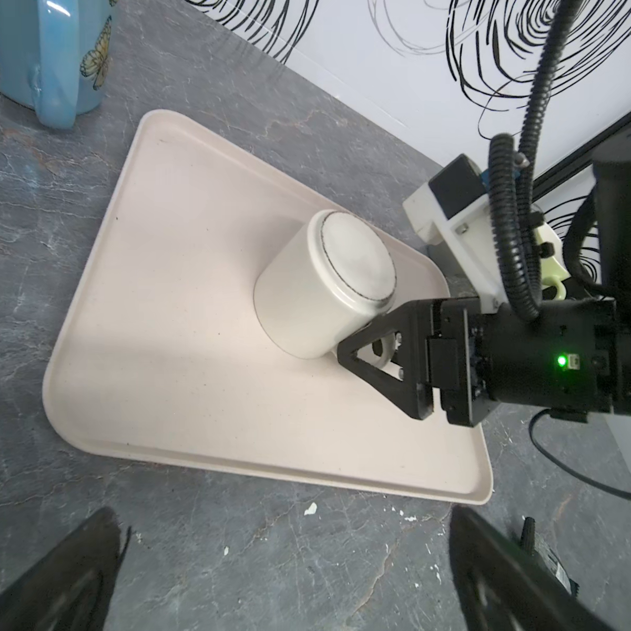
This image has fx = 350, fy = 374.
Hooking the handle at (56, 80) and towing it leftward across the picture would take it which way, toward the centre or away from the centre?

away from the centre

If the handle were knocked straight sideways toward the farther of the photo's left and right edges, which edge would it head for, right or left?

right

